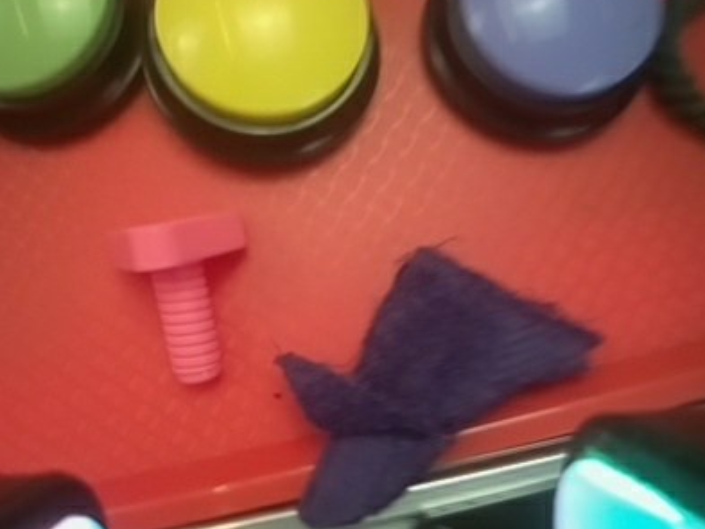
From the viewpoint of this photo, the point at x=341, y=522 is 190 millimeters away.
distance from the point at x=341, y=522 to the point at x=192, y=341 is roughly 80 millimeters
Measured in 3D, the distance from the point at x=219, y=350 to the point at x=469, y=142 is 123 millimeters.
Measured from the camera, the point at x=435, y=99 is 234 millimeters away.
From the lens, the point at x=469, y=142 is about 232 millimeters away.
Taking depth into account, the point at x=435, y=99 and the point at x=447, y=338 are 95 millimeters apart.
